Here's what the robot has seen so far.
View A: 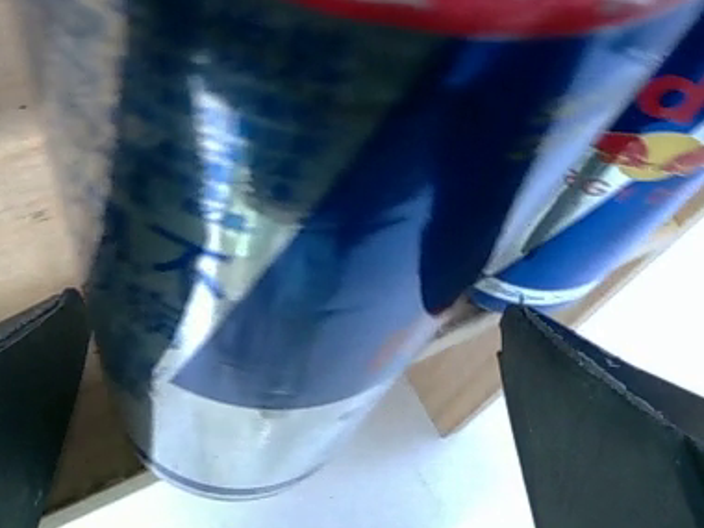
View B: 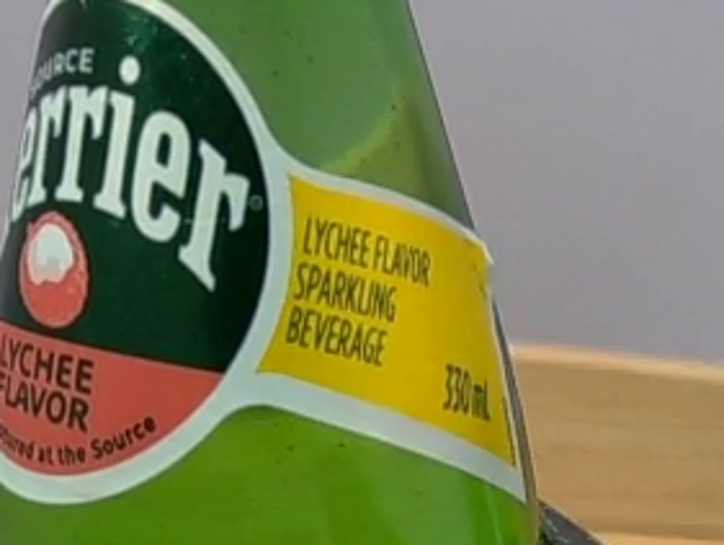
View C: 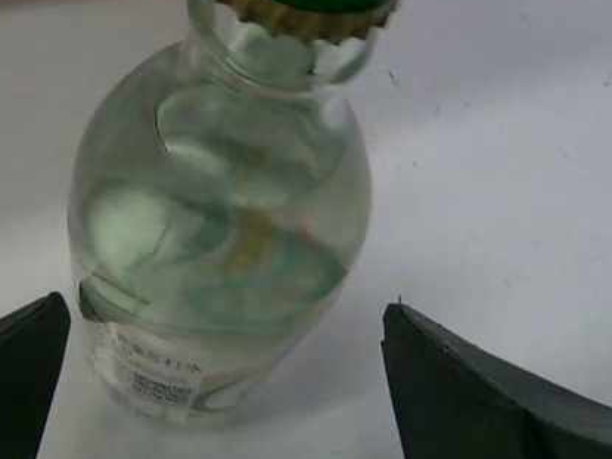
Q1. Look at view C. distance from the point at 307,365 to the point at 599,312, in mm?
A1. 147

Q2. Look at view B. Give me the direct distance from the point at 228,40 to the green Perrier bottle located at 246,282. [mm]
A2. 22

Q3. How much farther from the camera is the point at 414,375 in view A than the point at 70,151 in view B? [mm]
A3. 286

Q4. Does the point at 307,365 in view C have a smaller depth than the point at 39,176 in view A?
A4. no

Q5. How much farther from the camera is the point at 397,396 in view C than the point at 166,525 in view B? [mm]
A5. 51

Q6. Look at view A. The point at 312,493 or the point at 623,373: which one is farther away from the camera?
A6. point at 312,493

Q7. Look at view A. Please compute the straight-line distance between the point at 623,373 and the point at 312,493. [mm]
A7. 270

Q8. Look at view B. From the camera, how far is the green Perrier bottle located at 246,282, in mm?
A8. 90

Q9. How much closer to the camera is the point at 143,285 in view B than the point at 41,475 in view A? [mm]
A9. 36

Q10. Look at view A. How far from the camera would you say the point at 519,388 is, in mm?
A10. 138

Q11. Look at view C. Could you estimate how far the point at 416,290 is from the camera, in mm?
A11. 254

